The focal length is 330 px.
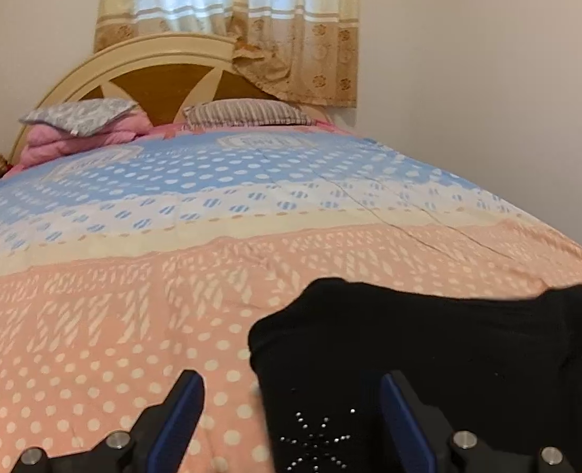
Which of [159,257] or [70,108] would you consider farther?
[70,108]

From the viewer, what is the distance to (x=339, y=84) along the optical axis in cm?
186.7

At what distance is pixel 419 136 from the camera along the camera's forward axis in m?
1.994

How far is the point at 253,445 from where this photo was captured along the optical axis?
0.158 m

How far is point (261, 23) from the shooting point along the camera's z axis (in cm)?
160.7

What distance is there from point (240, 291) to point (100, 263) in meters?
0.190

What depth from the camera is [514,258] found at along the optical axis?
15.37 inches

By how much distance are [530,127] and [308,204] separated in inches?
53.78

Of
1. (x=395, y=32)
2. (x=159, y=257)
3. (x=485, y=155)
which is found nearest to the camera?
(x=159, y=257)

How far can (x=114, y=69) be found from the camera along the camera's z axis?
1417mm

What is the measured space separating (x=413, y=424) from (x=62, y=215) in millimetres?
593

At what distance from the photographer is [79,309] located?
0.267 m

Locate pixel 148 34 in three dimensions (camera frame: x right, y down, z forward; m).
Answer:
(-0.763, -1.158, 1.419)

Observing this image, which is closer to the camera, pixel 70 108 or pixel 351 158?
pixel 351 158

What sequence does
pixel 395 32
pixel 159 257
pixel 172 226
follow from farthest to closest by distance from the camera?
pixel 395 32, pixel 172 226, pixel 159 257

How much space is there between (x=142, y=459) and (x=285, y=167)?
722 millimetres

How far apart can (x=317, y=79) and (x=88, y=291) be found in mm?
1849

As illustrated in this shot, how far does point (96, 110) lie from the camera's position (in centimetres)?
111.8

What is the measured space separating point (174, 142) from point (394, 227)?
905 millimetres

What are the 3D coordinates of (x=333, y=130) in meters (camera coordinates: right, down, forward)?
(0.198, -0.508, 1.482)

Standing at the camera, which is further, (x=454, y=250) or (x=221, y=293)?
(x=454, y=250)

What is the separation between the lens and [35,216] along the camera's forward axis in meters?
0.480

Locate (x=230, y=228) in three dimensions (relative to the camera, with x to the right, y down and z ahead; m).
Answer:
(-0.081, -0.012, 0.428)
